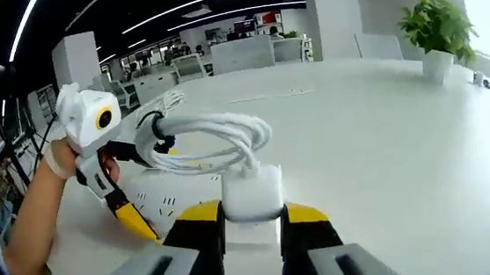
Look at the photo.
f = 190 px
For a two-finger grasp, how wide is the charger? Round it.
4 cm

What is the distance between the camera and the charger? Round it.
10 cm

